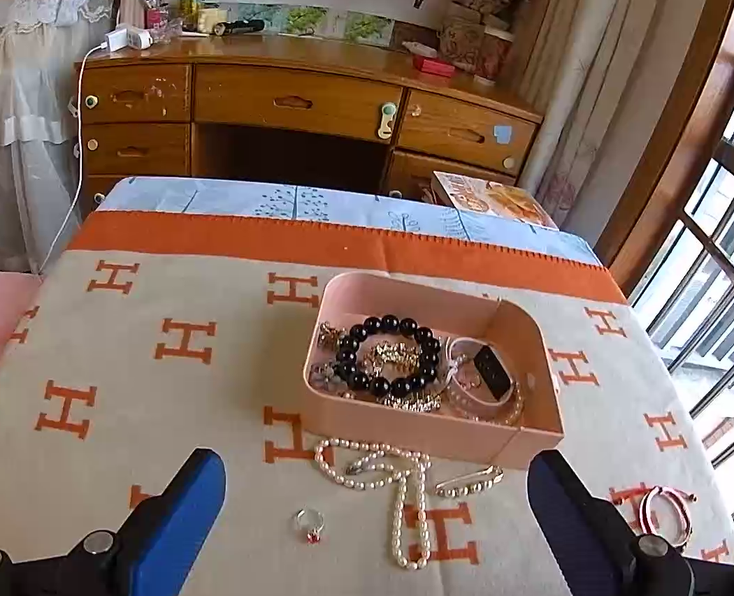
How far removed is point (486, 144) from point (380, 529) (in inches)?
37.89

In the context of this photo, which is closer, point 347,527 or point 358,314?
point 347,527

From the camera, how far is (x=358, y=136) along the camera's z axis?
0.982 m

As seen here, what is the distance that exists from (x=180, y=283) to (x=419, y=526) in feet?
0.930

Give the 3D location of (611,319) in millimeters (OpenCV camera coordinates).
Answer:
(289, 20, 451)

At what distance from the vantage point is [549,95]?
90.8cm

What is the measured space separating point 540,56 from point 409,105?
40.6cm

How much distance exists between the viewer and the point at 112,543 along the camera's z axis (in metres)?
0.064

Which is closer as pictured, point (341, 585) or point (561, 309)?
point (341, 585)

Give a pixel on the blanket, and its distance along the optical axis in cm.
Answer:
(165, 427), 25.8 cm

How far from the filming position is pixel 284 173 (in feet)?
4.272

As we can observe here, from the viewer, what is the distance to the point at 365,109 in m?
0.939

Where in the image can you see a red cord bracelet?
(665, 511)

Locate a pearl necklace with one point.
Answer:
(406, 497)

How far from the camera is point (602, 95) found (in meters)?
0.834

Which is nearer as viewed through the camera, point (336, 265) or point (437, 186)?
point (336, 265)

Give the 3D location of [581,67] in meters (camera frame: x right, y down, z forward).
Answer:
(0.498, -0.560, 0.821)

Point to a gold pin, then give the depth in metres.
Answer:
(469, 481), 0.270 metres

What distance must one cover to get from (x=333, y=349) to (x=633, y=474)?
277 millimetres

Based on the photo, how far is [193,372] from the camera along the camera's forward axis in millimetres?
296

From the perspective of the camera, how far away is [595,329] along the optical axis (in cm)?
42.8

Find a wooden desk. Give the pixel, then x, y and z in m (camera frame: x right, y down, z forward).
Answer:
(305, 105), at (-0.144, -0.453, 0.932)

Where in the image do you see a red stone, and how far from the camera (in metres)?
(310, 525), 0.229 metres
